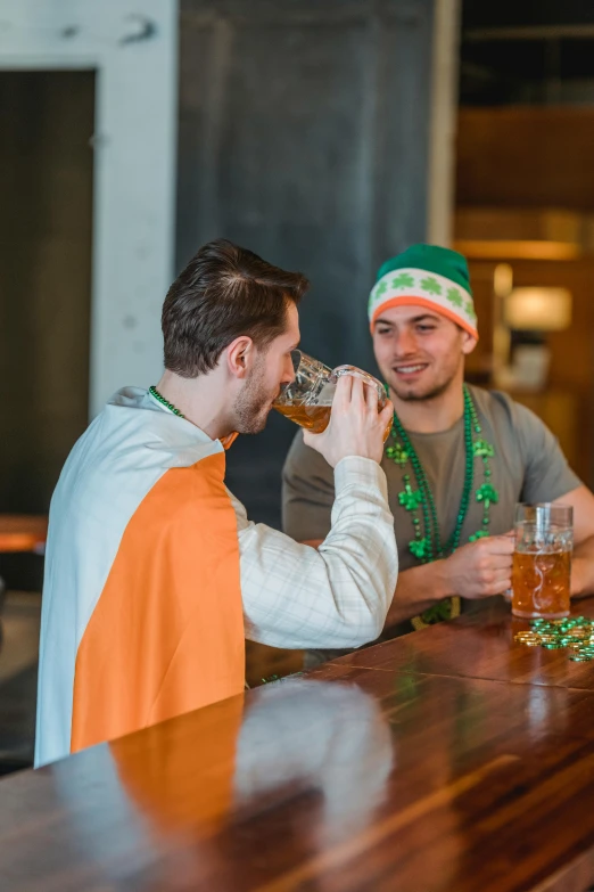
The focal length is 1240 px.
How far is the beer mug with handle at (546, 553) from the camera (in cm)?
208.2
